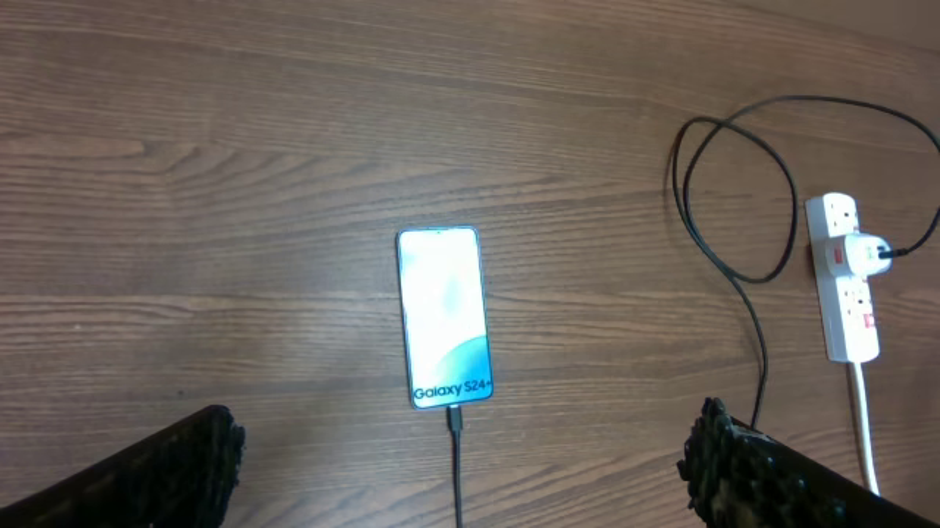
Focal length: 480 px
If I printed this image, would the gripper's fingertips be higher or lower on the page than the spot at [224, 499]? higher
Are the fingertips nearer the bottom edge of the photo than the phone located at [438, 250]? yes
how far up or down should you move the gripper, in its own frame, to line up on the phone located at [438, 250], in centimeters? 10.6 centimetres down
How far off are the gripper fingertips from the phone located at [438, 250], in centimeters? 34.3 centimetres
